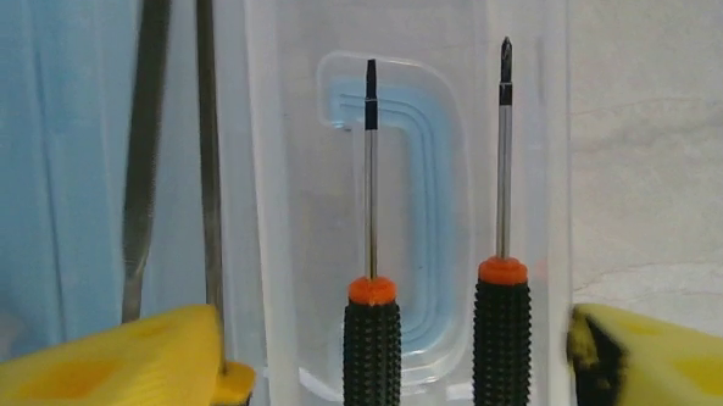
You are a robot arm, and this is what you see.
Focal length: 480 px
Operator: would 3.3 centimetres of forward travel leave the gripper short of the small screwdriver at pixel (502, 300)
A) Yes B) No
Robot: B
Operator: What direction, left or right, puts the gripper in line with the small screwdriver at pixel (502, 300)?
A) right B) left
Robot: A
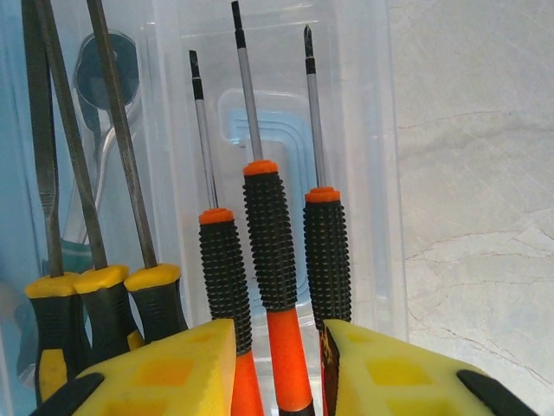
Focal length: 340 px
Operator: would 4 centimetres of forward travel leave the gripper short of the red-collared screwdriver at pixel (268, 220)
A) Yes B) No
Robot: B
